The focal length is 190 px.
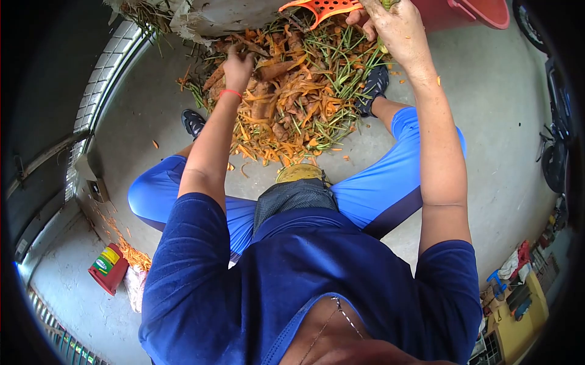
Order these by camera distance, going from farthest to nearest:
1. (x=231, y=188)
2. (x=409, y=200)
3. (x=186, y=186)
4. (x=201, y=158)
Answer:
(x=231, y=188) > (x=409, y=200) > (x=201, y=158) > (x=186, y=186)

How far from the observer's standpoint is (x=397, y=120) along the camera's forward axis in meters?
0.375

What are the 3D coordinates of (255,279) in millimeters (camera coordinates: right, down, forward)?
(-41, 103, 177)

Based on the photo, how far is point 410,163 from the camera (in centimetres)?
28.8

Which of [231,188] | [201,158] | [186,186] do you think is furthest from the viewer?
[231,188]

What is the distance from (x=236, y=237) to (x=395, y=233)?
3.308ft

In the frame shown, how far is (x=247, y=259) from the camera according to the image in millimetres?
212

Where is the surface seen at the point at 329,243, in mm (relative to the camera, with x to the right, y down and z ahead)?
(49, 82, 244)

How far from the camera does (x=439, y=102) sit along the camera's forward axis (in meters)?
0.150

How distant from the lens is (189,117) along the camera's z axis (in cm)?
68.8

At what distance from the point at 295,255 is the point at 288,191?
208 mm

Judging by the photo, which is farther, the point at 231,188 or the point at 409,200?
the point at 231,188

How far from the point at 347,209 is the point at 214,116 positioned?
34.4 cm

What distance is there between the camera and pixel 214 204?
24.1cm

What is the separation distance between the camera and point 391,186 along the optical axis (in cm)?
32.6

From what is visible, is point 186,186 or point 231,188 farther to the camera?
point 231,188

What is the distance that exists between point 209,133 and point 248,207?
224mm

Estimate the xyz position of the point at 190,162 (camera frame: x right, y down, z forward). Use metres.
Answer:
(-0.176, -0.035, 0.284)

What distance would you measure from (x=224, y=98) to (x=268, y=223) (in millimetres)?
280

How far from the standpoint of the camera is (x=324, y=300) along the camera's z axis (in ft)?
0.563

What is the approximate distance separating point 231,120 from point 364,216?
0.341 meters

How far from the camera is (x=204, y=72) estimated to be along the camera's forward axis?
0.628m
